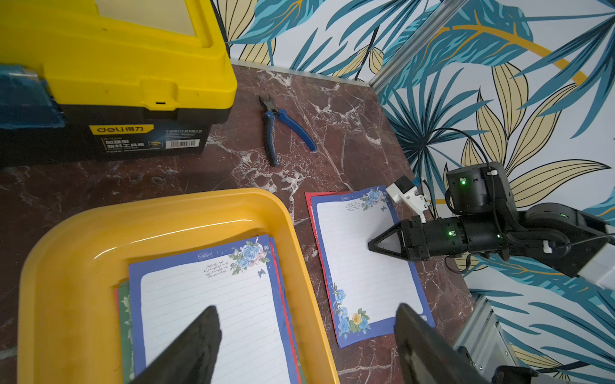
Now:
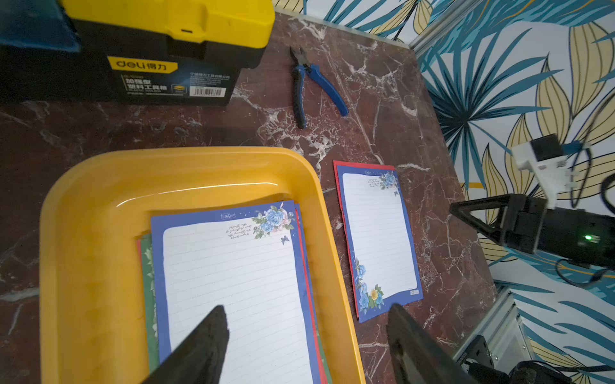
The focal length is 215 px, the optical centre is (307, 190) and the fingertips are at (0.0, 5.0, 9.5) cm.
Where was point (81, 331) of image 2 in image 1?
out of view
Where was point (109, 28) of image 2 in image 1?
[92, 108]
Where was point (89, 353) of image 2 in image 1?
out of view
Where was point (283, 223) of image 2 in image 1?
[259, 257]
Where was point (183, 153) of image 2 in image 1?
[159, 203]
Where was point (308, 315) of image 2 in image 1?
[288, 345]
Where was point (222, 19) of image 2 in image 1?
[191, 91]
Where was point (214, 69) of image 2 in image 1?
[187, 126]
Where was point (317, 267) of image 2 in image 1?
[294, 296]
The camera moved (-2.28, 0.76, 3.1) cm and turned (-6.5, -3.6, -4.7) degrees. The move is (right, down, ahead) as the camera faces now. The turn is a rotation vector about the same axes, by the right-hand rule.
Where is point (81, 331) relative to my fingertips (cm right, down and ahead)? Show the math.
Match in image 1: out of view, so can't triangulate
Depth by eye ≈ 17.5 cm
Right of the camera ≈ -18.4 cm
Down from the camera ≈ 10.8 cm
From the fingertips = (right, down, depth) − fingertips = (-18.4, 10.8, 17.5) − (0.0, 5.0, 9.5) = (-18.4, 5.8, 8.0) cm
Between the fingers? no
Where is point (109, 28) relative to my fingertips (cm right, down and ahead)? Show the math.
Match in image 1: (92, 108)
Lens distortion: small, but non-square pixels can throw off triangulation
Depth by eye ≈ 15.4 cm
Right of the camera ≈ -14.2 cm
Down from the camera ≈ -10.9 cm
From the fingertips = (right, down, depth) − fingertips = (-14.2, -10.9, 15.4) − (0.0, 5.0, 9.5) = (-14.2, -15.9, 5.9) cm
Between the fingers? no
